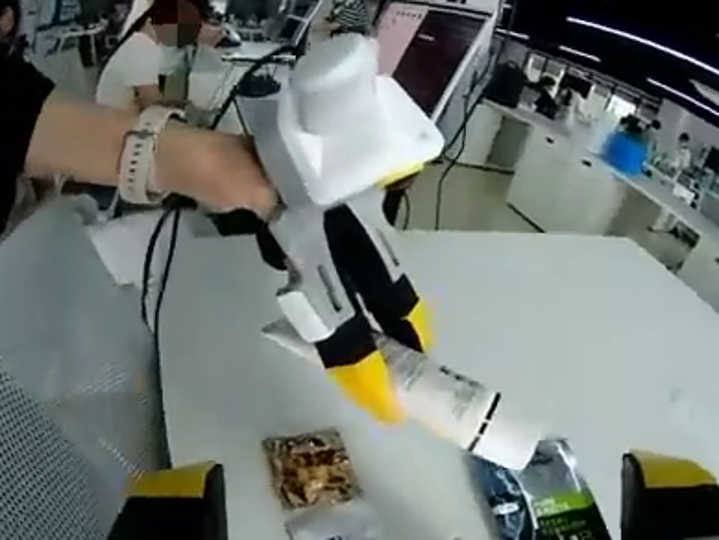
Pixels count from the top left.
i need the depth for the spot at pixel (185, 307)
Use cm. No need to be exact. About 38 centimeters
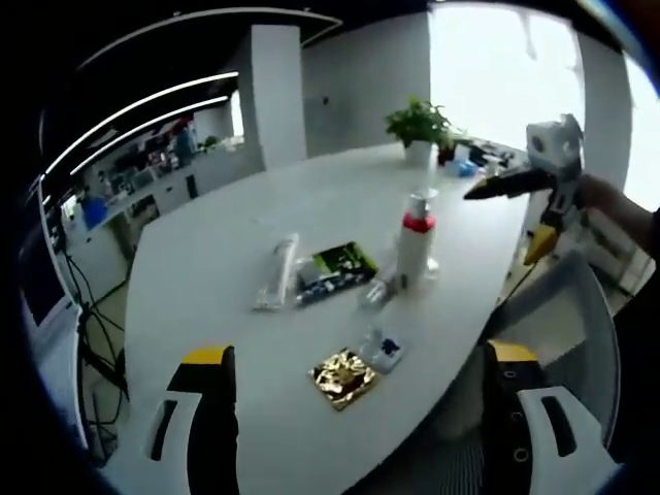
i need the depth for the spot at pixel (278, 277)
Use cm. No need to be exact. About 35 centimeters
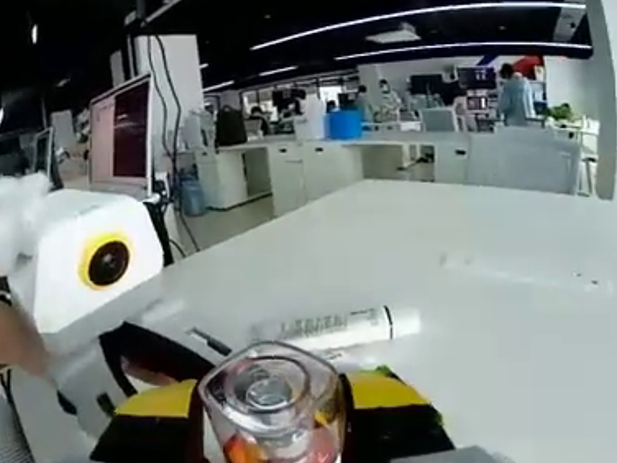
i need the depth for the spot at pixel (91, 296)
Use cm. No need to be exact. About 12 centimeters
